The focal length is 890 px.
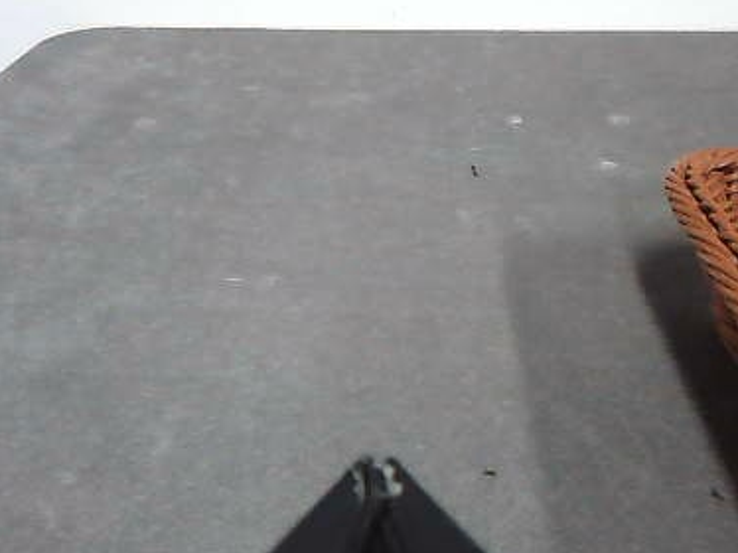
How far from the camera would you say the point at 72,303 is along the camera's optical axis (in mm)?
385

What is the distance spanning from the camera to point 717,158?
36.3cm

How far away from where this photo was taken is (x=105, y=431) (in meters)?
0.31

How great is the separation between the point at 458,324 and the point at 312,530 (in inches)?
10.61

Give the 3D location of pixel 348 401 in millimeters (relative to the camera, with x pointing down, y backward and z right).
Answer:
(46, -327, -8)

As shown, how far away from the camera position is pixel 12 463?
0.30 metres

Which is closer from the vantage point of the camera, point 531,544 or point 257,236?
point 531,544

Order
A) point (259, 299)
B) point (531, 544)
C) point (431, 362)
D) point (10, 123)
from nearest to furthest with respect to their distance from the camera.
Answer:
point (531, 544), point (431, 362), point (259, 299), point (10, 123)

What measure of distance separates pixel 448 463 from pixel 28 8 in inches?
23.12

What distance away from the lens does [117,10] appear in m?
0.74

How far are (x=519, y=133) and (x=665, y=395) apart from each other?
0.840 ft

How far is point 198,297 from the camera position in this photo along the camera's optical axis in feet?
1.28

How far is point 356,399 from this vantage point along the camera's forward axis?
32.8 cm

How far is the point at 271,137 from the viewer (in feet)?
1.79

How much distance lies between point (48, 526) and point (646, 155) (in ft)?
1.26

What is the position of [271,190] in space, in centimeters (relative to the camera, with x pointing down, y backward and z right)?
(-4.6, -47.9, -5.2)

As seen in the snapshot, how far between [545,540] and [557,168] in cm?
27.7

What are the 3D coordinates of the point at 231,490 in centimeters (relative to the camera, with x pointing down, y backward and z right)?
(6.9, -28.8, -4.4)

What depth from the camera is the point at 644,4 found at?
0.71m

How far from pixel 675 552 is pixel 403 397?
4.26 inches

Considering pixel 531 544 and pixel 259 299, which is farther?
pixel 259 299

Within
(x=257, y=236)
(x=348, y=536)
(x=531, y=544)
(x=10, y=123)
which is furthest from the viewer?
(x=10, y=123)

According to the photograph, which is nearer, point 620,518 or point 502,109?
point 620,518
